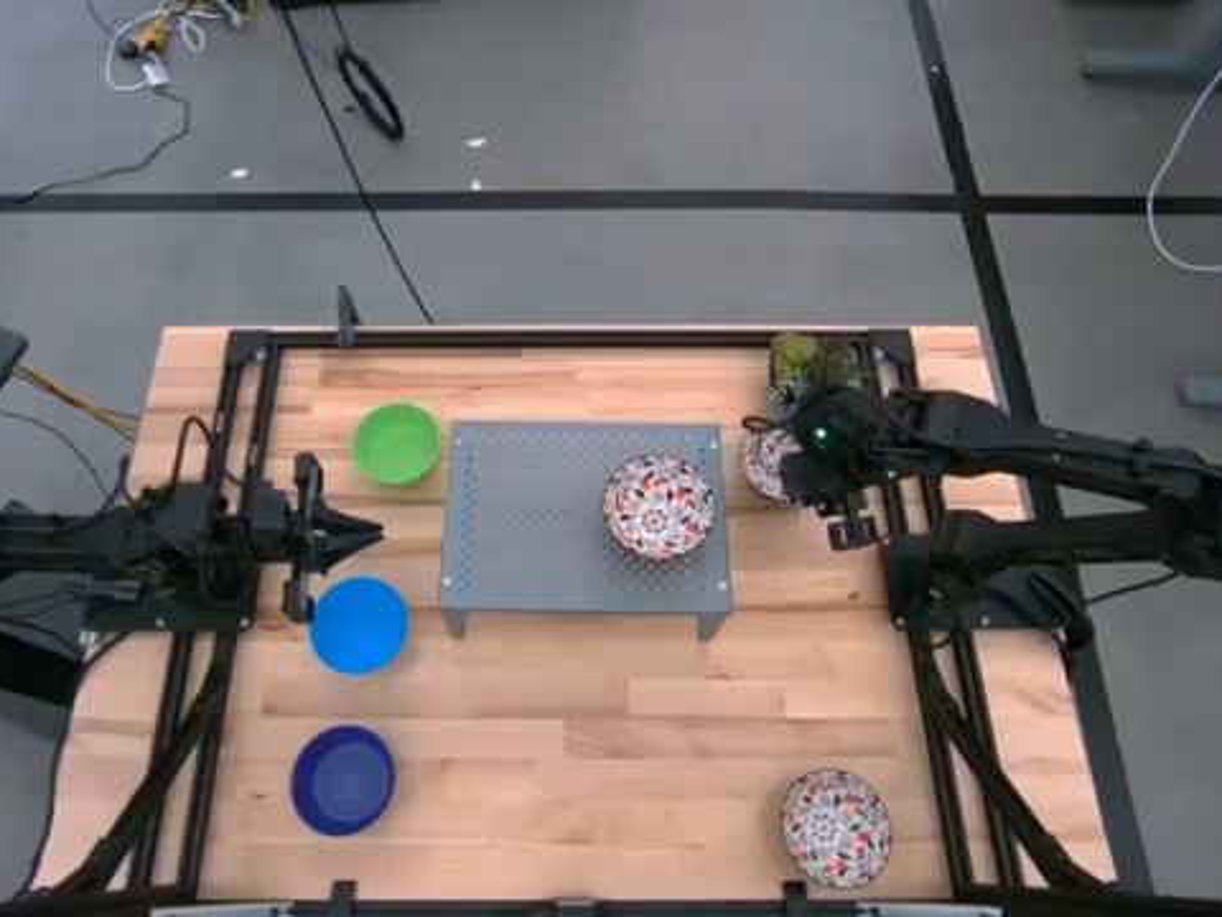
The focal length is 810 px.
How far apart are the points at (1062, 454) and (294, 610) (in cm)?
73.4
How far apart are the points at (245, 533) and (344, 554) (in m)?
0.104
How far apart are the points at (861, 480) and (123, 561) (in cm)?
78.1
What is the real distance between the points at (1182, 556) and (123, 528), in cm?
101.8
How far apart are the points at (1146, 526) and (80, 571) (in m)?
1.117
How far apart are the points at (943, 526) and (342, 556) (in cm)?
67.7
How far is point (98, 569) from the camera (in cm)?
91.9
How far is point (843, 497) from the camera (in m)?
0.912
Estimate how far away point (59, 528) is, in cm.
86.5
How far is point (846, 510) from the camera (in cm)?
91.1
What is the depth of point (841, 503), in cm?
91.9
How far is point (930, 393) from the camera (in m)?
0.768
